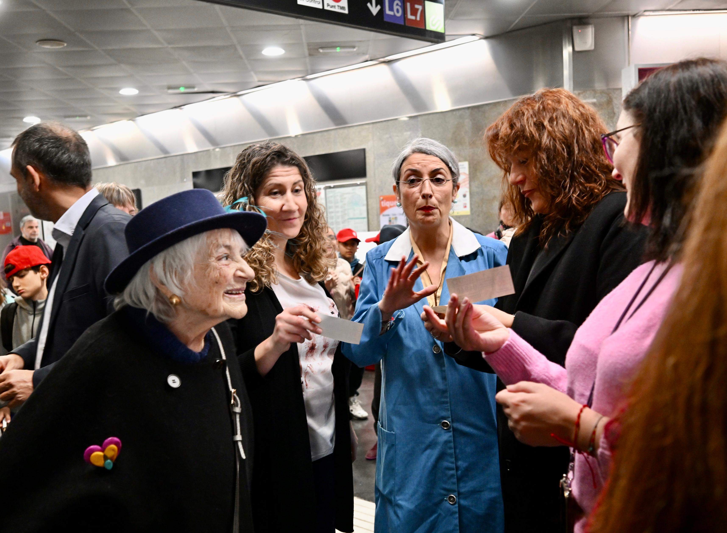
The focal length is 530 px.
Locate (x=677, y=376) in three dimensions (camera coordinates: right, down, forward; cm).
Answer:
(38, 13, 64)

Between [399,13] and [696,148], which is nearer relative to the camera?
[696,148]

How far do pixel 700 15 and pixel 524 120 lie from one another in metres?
6.86

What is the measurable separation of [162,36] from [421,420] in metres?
6.53

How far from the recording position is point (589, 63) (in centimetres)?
693

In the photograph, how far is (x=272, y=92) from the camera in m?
9.77

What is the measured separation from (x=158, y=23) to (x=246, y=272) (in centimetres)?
598

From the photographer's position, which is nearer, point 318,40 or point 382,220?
point 318,40

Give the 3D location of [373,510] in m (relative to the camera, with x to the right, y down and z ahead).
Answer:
(0.07, 1.66, 3.63)

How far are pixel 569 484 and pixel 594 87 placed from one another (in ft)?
22.3

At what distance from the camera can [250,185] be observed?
2332 millimetres

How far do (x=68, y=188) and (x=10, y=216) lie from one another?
579 inches

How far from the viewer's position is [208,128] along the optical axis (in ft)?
35.5

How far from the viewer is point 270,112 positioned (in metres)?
9.90

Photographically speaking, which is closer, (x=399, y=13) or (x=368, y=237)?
(x=399, y=13)

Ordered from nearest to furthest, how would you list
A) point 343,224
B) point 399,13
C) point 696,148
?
point 696,148 → point 399,13 → point 343,224

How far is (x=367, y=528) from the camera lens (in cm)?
339

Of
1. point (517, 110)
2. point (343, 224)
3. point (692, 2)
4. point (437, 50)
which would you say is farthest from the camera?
point (343, 224)

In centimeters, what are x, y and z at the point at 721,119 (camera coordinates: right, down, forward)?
(72, -30, 107)

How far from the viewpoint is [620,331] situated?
3.66 feet

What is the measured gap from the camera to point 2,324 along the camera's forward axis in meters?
4.62

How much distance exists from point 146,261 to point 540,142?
4.21 ft

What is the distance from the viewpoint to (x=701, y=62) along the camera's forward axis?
113 cm
